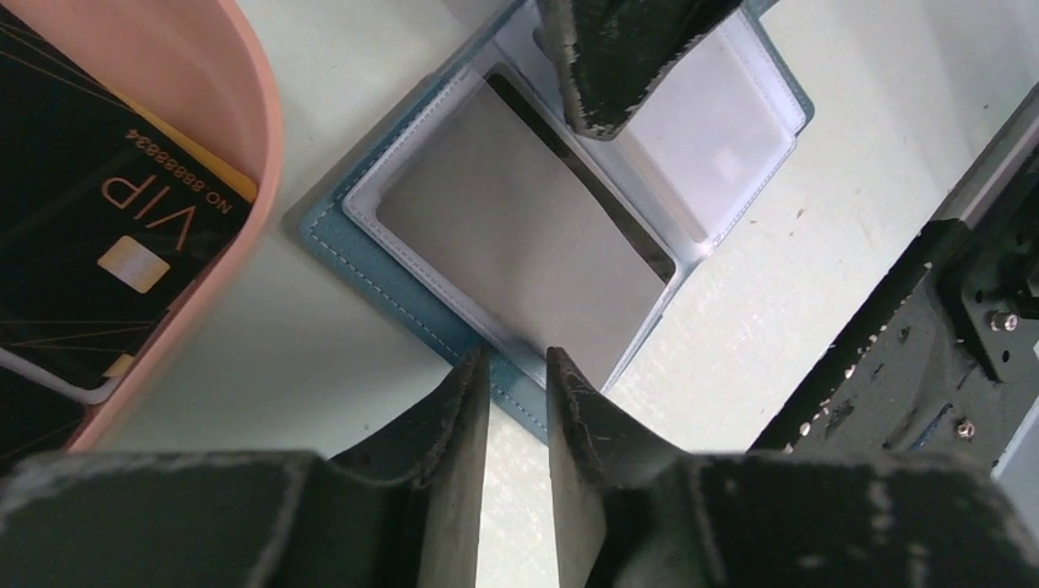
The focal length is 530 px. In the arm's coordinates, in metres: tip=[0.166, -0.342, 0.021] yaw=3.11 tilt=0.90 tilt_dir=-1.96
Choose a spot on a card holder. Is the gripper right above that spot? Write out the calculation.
Card holder: at (521, 233)
Where the gripper would land: (506, 354)
Error right in the picture ≈ 0.005 m
Error up in the picture ≈ 0.036 m
Picture right, in the arm's axes = (cos(yaw), sin(yaw)) = (cos(3.11), sin(3.11)) = (-1.000, 0.032)
Picture up, in the arm's axes = (-sin(yaw), cos(yaw)) = (-0.032, -1.000)
Move = error right × picture right + error up × picture up = 0.005 × (-1.000, 0.032) + 0.036 × (-0.032, -1.000) = (-0.006, -0.036) m
Goal = tip + move = (0.166, -0.342) + (-0.006, -0.036) = (0.160, -0.378) m
Distance to move = √((-0.006)² + (-0.036)²) = 0.036 m
Lined up (within 0.02 m)? 0.036 ≥ 0.02, so no
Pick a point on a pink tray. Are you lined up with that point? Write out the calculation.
Pink tray: at (174, 52)
Where the gripper would land: (506, 354)
Error right in the picture ≈ -0.080 m
Error up in the picture ≈ 0.073 m
Picture right, in the arm's axes = (cos(yaw), sin(yaw)) = (cos(3.11), sin(3.11)) = (-1.000, 0.032)
Picture up, in the arm's axes = (-sin(yaw), cos(yaw)) = (-0.032, -1.000)
Move = error right × picture right + error up × picture up = -0.080 × (-1.000, 0.032) + 0.073 × (-0.032, -1.000) = (0.078, -0.076) m
Goal = tip + move = (0.166, -0.342) + (0.078, -0.076) = (0.244, -0.418) m
Distance to move = √(0.078² + (-0.076)²) = 0.109 m
Lined up (within 0.02 m)? 0.109 ≥ 0.02, so no
